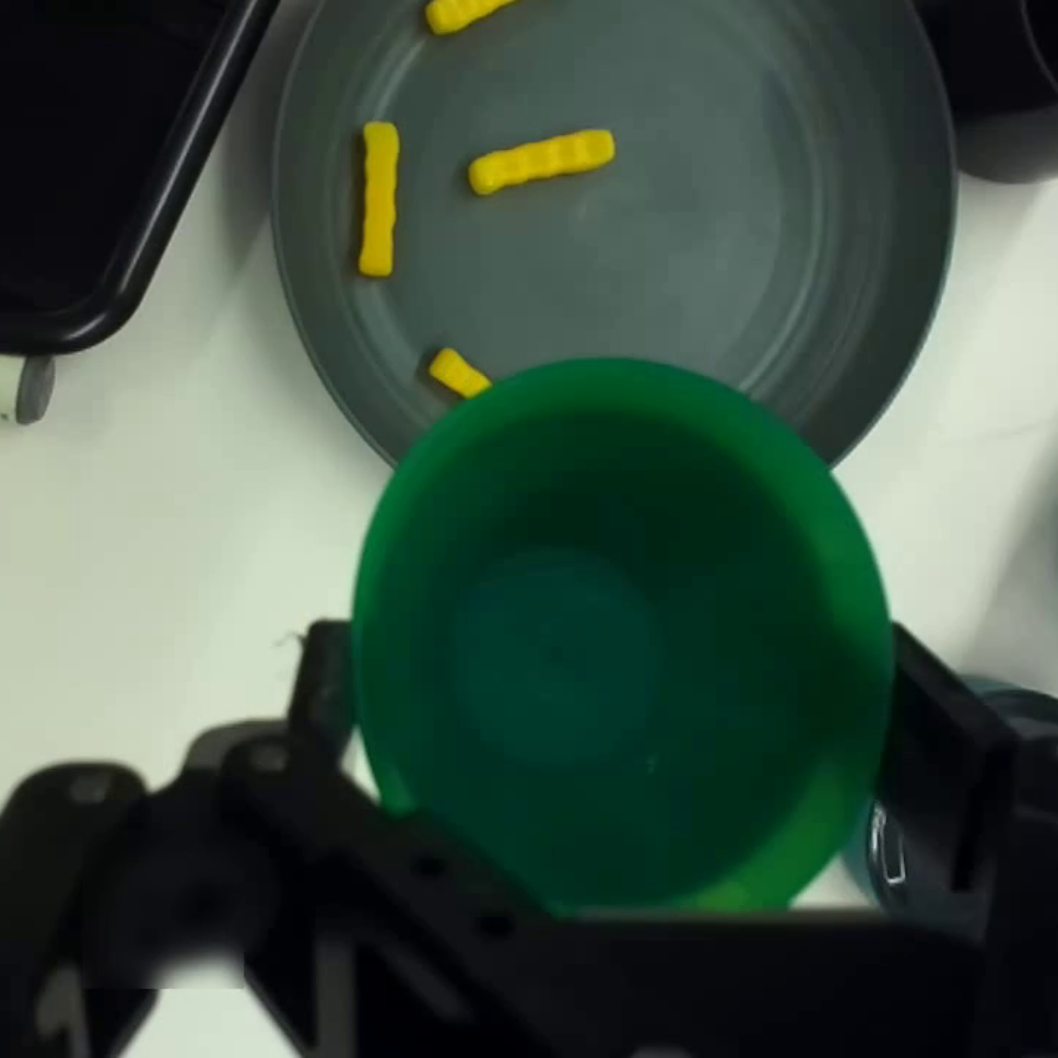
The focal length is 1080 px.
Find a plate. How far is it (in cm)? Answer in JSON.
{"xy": [697, 250], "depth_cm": 41.6}
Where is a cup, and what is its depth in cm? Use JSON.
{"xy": [622, 648], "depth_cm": 18.5}
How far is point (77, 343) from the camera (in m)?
0.364
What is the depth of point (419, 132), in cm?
39.8
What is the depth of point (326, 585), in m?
0.416
